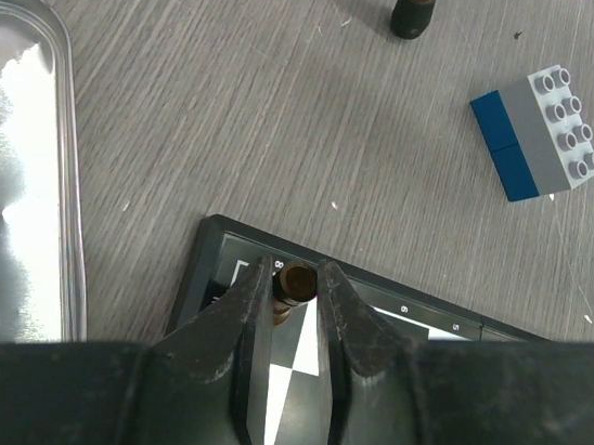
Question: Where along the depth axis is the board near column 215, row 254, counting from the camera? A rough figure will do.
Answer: It's 7 inches away.

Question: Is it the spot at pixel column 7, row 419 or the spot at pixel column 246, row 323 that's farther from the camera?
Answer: Probably the spot at pixel column 246, row 323.

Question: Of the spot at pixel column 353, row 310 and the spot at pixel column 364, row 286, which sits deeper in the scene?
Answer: The farther one is the spot at pixel column 364, row 286.

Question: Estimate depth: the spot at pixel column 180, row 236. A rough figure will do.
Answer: Close to 7 inches.

